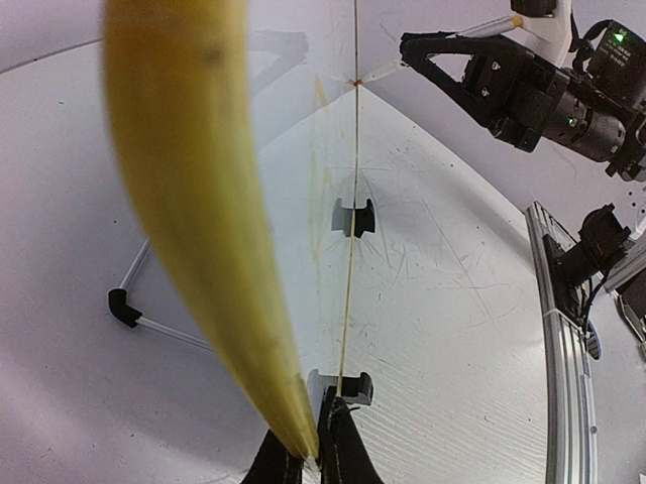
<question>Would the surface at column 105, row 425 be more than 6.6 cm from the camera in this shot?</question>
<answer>Yes</answer>
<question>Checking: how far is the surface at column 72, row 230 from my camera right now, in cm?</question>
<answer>19.2 cm</answer>
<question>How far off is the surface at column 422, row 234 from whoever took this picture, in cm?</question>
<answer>37.2 cm</answer>
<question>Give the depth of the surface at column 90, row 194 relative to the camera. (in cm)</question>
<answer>21.4 cm</answer>
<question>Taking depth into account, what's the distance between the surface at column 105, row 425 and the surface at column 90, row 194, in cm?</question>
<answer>16.0 cm</answer>
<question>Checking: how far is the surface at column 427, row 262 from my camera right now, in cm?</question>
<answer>34.4 cm</answer>
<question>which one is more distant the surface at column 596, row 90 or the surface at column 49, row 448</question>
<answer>The surface at column 596, row 90</answer>
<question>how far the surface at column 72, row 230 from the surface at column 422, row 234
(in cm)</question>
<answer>33.6 cm</answer>
